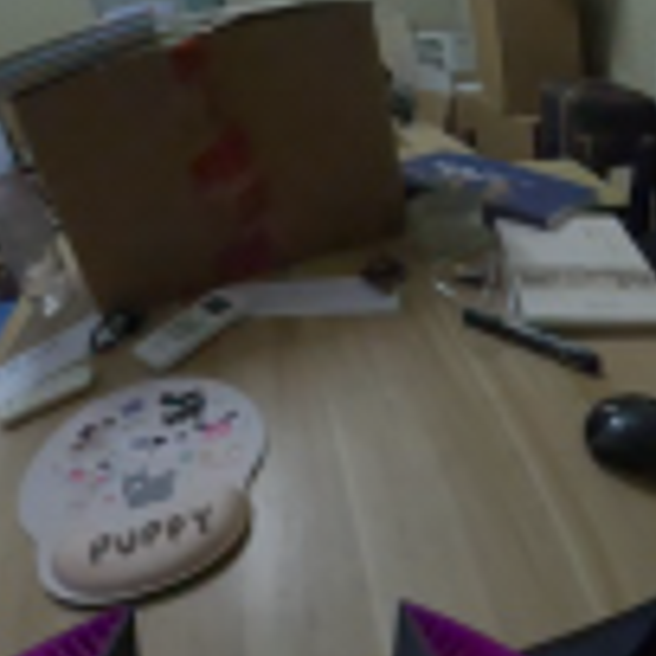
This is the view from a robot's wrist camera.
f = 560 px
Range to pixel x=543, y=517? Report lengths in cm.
35.4cm
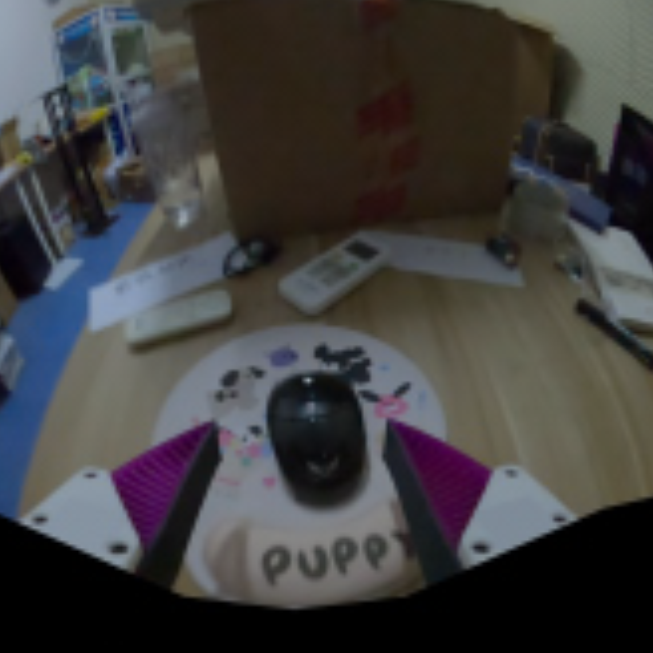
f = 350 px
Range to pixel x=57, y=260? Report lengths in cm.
176.5cm
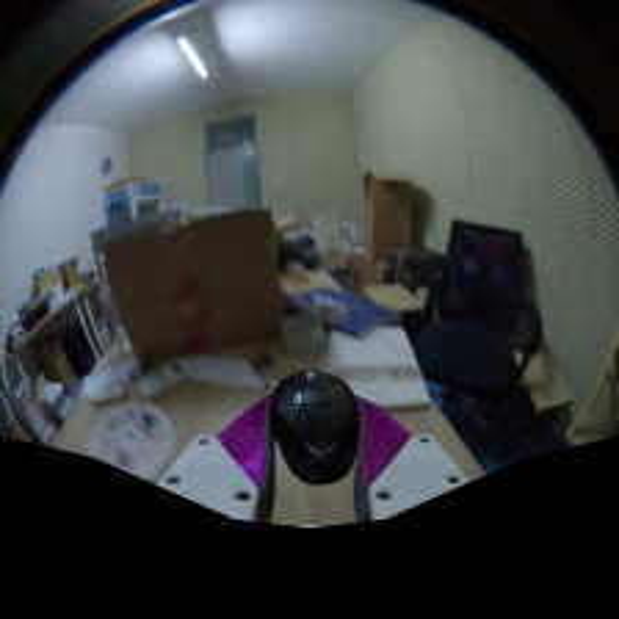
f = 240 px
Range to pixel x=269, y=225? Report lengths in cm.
49.2cm
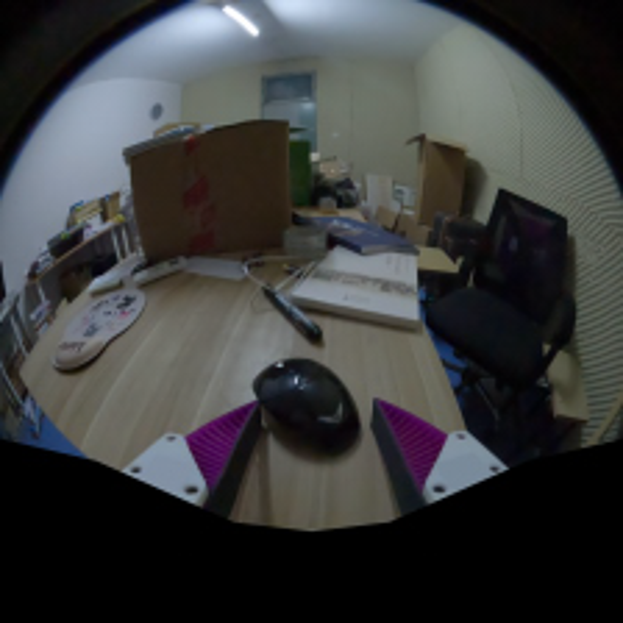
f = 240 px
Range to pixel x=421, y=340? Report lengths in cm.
28.2cm
